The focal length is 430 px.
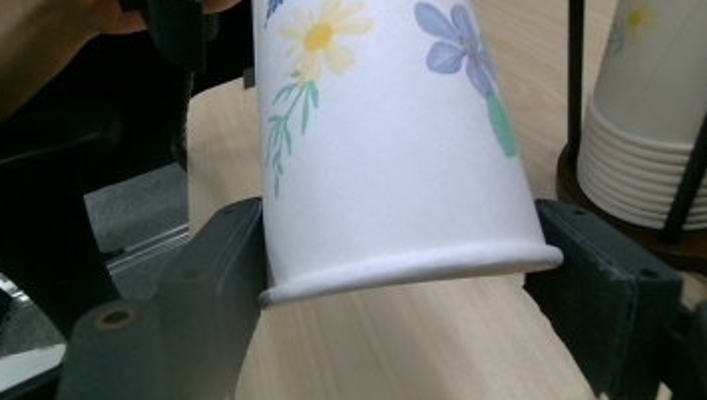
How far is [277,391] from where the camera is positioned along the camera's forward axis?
186 mm

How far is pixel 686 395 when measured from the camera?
0.061 meters

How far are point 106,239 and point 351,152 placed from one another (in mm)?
1590

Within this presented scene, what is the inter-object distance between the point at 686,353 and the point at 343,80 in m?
0.064

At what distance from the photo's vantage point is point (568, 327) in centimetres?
7.9

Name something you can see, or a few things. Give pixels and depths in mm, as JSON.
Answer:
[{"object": "flower-printed cup", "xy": [389, 132], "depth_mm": 61}]

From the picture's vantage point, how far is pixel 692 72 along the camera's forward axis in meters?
0.145

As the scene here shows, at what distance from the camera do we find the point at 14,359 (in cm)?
86.9

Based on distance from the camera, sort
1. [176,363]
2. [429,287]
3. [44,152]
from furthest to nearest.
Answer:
[44,152] → [429,287] → [176,363]

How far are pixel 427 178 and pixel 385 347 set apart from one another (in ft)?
0.478

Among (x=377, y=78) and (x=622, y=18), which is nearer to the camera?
(x=377, y=78)

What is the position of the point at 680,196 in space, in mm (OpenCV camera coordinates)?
(128, -2, 165)

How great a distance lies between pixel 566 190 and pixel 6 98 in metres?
0.343

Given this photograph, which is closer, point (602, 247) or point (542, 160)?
point (602, 247)

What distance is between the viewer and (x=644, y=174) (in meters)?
0.175

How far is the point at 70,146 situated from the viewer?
30.2 centimetres

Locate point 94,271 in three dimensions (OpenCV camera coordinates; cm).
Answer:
(-23.9, 6.6, 40.2)

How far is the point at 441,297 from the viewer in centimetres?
20.1
